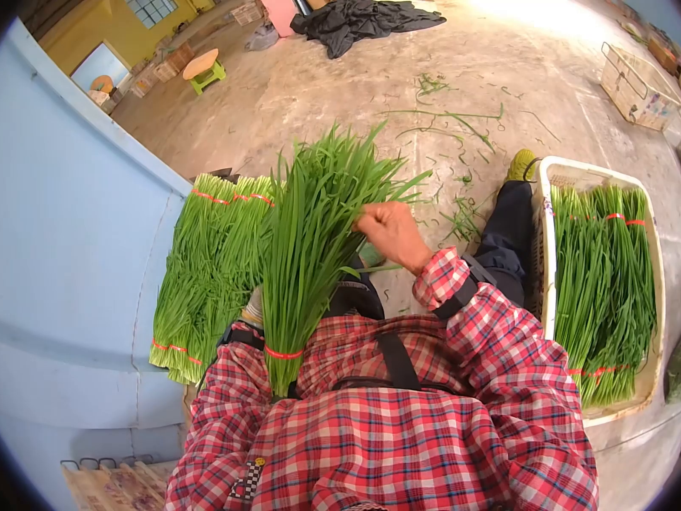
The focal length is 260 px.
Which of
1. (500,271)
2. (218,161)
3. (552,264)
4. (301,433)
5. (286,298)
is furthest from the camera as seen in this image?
(218,161)

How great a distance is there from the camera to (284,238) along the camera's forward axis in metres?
0.375

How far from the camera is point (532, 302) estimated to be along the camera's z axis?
507 mm

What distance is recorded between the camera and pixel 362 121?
3.794 feet

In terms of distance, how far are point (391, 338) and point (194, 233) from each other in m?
0.851

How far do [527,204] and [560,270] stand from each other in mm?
263

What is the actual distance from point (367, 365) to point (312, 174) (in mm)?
281

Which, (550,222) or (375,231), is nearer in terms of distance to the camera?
(375,231)

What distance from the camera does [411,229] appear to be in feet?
1.062

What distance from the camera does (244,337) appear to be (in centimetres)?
42.4

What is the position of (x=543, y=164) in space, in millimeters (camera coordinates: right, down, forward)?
(502, -218, 470)

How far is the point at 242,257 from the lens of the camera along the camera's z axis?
2.758 ft

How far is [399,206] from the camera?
1.072 feet

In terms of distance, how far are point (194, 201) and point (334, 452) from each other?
3.381 ft

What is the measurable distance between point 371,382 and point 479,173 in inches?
36.20

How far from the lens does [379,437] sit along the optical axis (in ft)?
0.653

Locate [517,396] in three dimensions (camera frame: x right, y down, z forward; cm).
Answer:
(17.6, 14.7, 19.1)

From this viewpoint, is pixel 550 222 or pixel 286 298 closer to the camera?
pixel 286 298

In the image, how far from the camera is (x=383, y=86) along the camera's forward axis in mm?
1204

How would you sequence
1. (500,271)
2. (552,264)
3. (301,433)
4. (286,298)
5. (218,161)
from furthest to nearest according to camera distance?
1. (218,161)
2. (500,271)
3. (552,264)
4. (286,298)
5. (301,433)

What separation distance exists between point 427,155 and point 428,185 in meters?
0.164

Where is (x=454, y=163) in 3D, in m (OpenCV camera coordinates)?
(0.459, -0.366, 0.935)

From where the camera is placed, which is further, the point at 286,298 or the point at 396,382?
the point at 286,298
